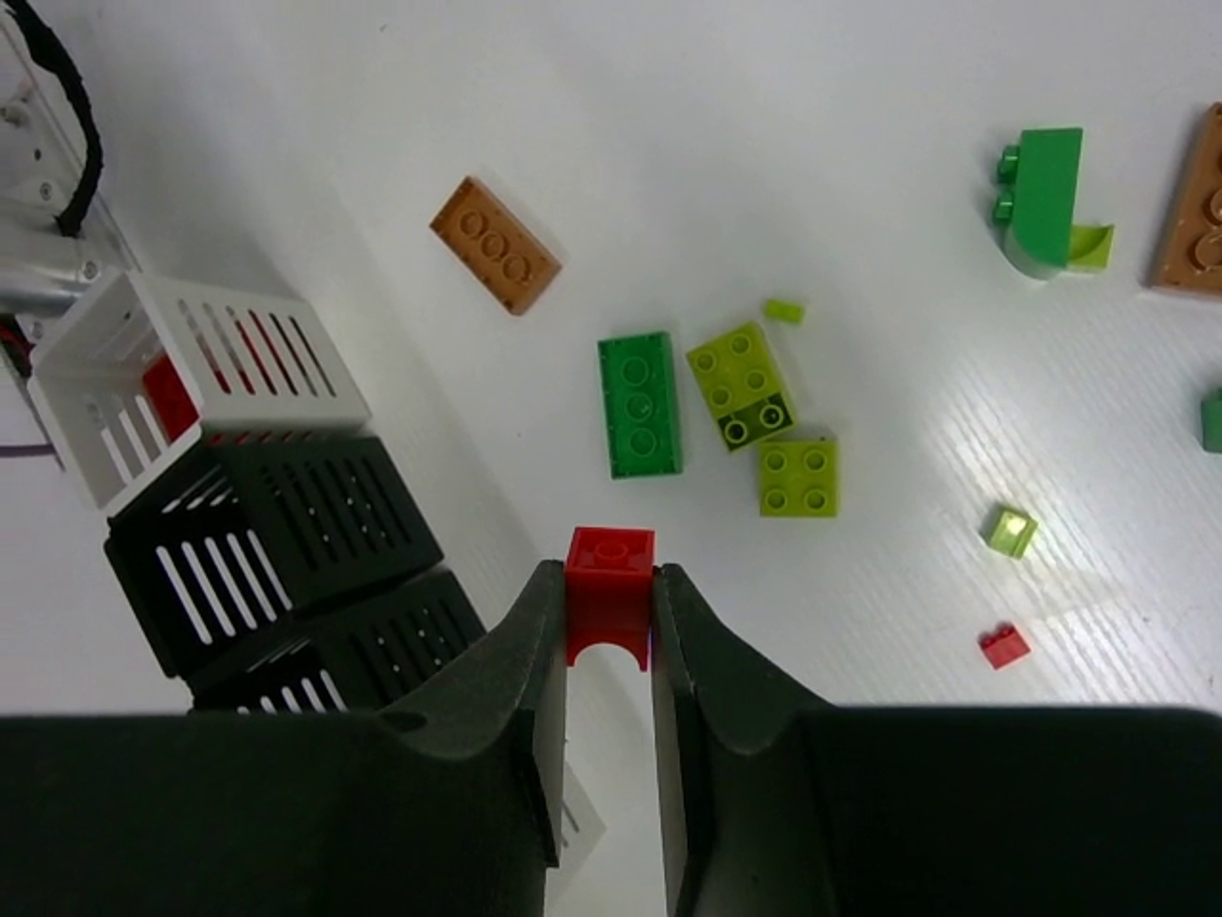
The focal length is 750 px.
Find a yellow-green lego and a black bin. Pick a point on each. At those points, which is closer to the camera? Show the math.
Yellow-green lego: pixel (799, 472), depth: about 30.9 cm
Black bin: pixel (188, 539), depth: about 35.5 cm
Compare the depths: 30.9 < 35.5
Closer to the camera: yellow-green lego
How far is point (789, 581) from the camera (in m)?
0.332
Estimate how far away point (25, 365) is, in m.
0.484
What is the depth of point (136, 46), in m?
0.433
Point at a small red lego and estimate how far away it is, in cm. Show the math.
Position in the image: (608, 568)
Opposite edges: (605, 642), (611, 530)
Size in the image = sqrt((611 - 605)^2 + (642 - 530)^2) = 112 px
Actual size: about 2.2 cm
Distance from the camera = focal length * actual size / size in the image = 750 * 2.2 / 112 = 14.7 cm
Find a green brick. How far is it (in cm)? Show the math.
Position in the image: (634, 363)
Opposite edges: (633, 337), (648, 474)
Size in the image = sqrt((648 - 633)^2 + (474 - 337)^2) = 138 px
Actual size: about 6.2 cm
Distance from the camera = focal length * actual size / size in the image = 750 * 6.2 / 138 = 33.7 cm
